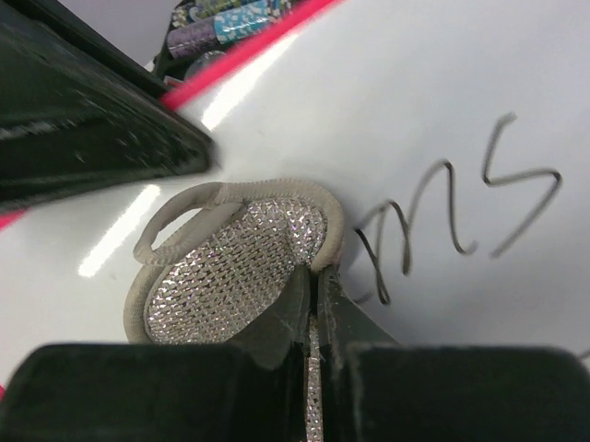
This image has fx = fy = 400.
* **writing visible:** Yes
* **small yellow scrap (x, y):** Not in frame
